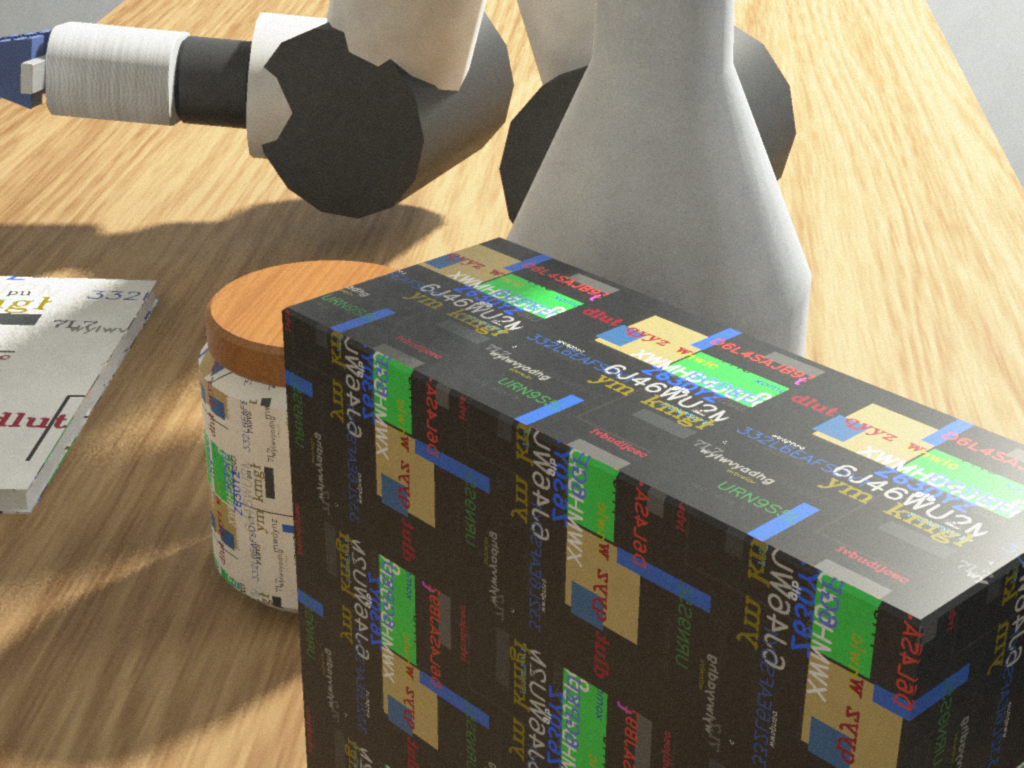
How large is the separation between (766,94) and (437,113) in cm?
18.9

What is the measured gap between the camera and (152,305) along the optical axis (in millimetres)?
855

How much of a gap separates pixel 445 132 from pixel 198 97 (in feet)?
0.437

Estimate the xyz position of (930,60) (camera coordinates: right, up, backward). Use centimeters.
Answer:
(31.2, 24.1, -128.1)

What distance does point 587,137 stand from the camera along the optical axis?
0.385m

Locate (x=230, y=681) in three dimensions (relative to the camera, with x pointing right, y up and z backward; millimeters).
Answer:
(-94, -100, -575)

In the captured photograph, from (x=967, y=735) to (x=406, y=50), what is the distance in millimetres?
639

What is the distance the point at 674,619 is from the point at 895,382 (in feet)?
1.755

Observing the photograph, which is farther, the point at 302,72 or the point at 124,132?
the point at 124,132

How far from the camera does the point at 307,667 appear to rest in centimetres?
36.6

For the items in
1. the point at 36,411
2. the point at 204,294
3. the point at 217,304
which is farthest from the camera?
the point at 204,294

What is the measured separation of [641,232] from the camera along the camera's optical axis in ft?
1.245

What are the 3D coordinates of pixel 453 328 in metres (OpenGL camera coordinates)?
(-0.011, 0.010, -0.323)

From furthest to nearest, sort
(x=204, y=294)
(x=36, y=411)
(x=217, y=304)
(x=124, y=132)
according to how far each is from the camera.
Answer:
(x=124, y=132)
(x=204, y=294)
(x=36, y=411)
(x=217, y=304)

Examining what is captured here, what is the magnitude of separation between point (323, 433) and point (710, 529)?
0.100m

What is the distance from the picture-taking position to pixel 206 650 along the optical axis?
23.27 inches

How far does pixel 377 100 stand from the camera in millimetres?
864

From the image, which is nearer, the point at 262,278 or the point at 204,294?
the point at 262,278

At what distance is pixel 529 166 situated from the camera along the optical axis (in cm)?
73.3

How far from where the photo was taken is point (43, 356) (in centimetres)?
77.7

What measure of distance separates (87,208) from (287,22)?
0.174 meters

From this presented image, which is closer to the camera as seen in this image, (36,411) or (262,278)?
(262,278)

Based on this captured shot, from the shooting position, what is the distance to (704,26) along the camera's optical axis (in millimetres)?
375
